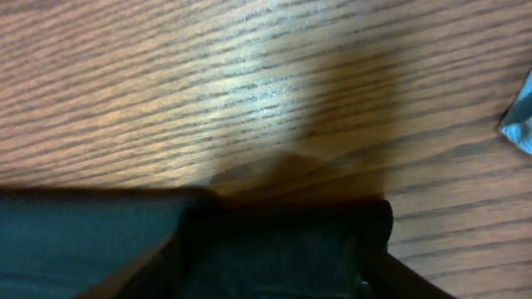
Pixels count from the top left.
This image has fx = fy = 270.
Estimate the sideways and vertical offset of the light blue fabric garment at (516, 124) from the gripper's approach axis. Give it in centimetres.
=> 8.1 to the right, 4.2 up
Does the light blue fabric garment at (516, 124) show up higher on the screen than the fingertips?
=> yes
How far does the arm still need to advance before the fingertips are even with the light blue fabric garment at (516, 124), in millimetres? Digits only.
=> 10
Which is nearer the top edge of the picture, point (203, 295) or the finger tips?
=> the finger tips
